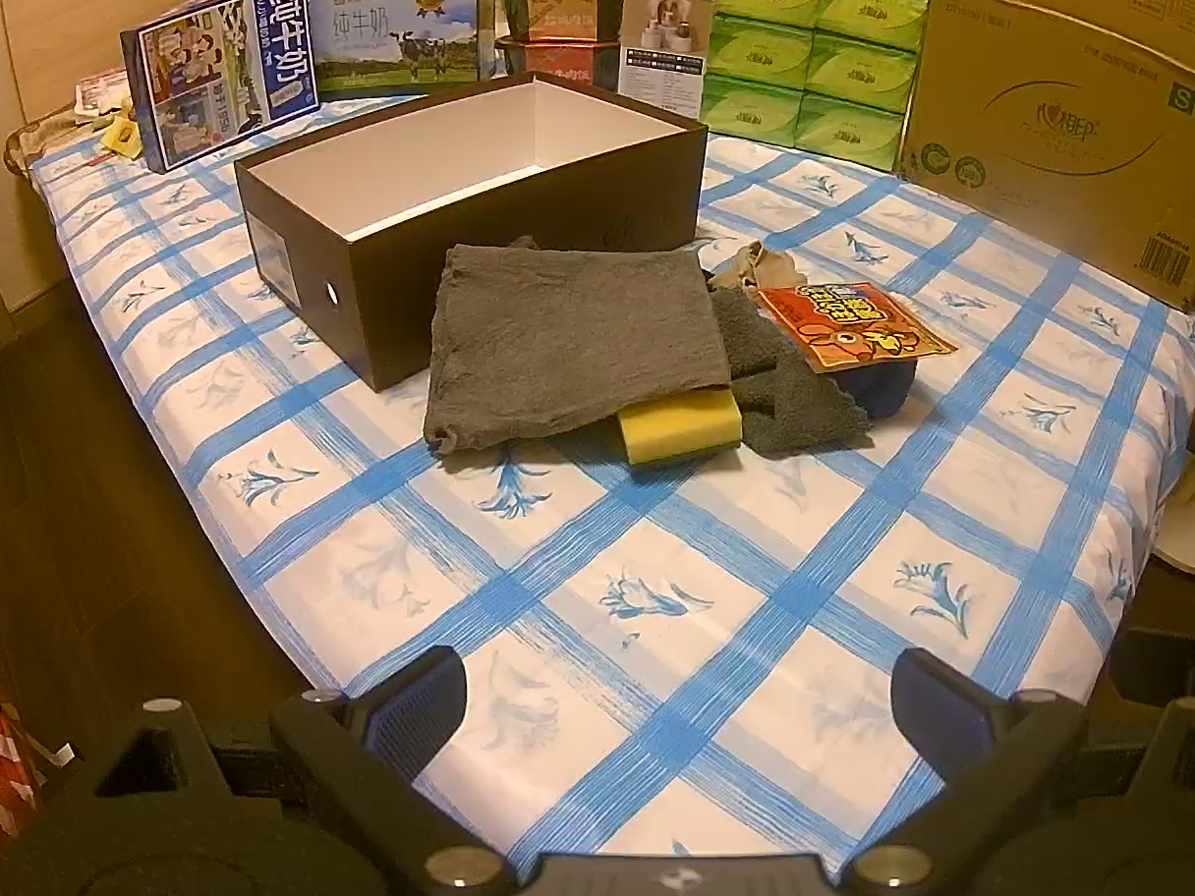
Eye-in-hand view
Would nudging the camera rightward bring the dark box at pixel <355, 210> closer to the middle of the view? no
If only the right half of the picture were blacked out, would the big cardboard box at pixel <1097, 64> be mostly blacked out too? yes
In standard image coordinates, is the x value of the red printed packet at pixel <846, 325> less than half the image width? no
Of the two sideways gaps around the big cardboard box at pixel <1097, 64>, is the gap to the left border the smaller one? no
